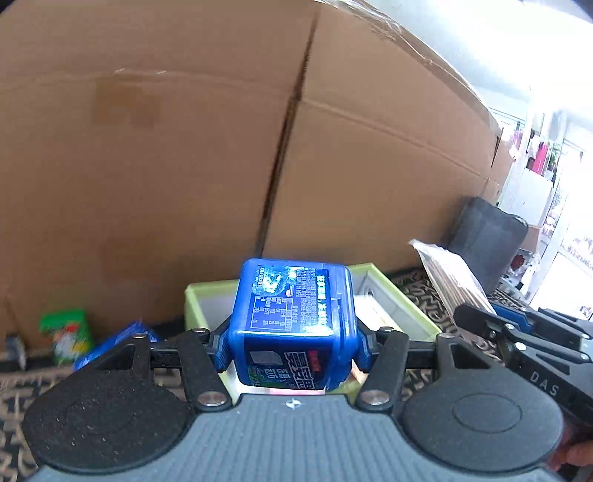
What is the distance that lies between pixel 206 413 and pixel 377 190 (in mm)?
427

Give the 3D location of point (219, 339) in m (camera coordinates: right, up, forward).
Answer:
(-0.030, -0.037, 0.106)

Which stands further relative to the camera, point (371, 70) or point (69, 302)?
point (371, 70)

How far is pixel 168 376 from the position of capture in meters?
0.277

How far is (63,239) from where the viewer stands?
0.203 m

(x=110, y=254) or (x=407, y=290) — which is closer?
(x=110, y=254)

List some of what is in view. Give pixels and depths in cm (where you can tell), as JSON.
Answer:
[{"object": "blue plastic container", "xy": [291, 323], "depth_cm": 11.0}, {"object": "flat blue box", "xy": [106, 348]}, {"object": "green carton", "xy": [67, 332], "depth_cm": 22.6}, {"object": "tall cardboard wall", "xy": [185, 167], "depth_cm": 25.1}, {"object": "light green box", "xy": [400, 300], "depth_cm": 39.4}]

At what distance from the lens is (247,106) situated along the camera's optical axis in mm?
252

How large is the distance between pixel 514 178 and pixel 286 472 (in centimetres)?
264.8

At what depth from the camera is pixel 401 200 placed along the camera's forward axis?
47.8 centimetres

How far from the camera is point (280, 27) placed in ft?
0.702

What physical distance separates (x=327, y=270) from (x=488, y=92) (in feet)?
13.082

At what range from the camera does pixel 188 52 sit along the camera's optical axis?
0.187 metres

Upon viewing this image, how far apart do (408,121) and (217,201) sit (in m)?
0.323

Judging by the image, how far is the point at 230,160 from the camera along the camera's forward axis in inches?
10.86

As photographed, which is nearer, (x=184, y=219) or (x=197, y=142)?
(x=197, y=142)

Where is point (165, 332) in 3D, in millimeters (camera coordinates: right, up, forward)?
(-168, -109, 324)

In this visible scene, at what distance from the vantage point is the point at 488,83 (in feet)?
7.003
